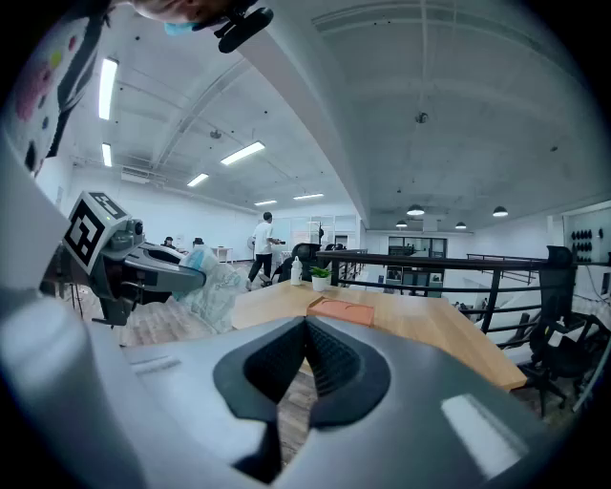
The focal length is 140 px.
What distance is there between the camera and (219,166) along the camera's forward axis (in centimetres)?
426.4

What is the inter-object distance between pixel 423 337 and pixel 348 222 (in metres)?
5.536

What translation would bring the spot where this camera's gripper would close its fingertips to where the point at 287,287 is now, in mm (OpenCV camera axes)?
(-119, 272, 921)

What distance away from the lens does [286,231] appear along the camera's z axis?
6.355 meters

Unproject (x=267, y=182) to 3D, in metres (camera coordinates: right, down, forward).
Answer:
(-1.541, -2.523, 5.603)

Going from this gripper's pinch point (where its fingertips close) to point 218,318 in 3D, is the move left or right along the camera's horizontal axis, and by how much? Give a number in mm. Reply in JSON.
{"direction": "left", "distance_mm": 102}

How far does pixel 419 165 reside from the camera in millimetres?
3121

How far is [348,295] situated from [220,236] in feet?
21.605

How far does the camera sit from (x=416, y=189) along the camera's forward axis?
4321 mm

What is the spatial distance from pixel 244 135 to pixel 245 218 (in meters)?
4.602

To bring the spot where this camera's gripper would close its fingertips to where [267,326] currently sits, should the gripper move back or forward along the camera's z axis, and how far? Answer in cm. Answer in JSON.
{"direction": "back", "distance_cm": 2.1}

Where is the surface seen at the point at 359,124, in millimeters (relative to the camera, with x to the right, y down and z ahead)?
(1104, -2422, 2331)

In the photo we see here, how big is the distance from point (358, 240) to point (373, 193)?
1.995 meters

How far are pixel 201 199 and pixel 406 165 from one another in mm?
7564

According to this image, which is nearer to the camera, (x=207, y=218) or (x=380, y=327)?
(x=380, y=327)

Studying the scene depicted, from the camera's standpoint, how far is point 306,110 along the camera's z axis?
3.126 feet

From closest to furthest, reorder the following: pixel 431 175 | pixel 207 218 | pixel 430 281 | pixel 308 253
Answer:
pixel 308 253, pixel 431 175, pixel 207 218, pixel 430 281

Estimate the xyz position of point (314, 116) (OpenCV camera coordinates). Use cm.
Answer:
(8.4, -112.7, 102.4)

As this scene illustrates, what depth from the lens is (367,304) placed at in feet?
2.479

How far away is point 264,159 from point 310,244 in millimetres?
3961

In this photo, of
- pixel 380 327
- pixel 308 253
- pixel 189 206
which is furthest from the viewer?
pixel 189 206

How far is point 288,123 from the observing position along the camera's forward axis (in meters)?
2.667

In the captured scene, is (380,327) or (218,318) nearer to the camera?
(218,318)

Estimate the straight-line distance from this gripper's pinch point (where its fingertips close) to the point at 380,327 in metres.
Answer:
0.592

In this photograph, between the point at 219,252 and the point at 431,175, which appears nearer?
the point at 431,175

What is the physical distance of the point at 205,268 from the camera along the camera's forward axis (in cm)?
16.6

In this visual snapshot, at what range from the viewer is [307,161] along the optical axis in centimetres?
413.8
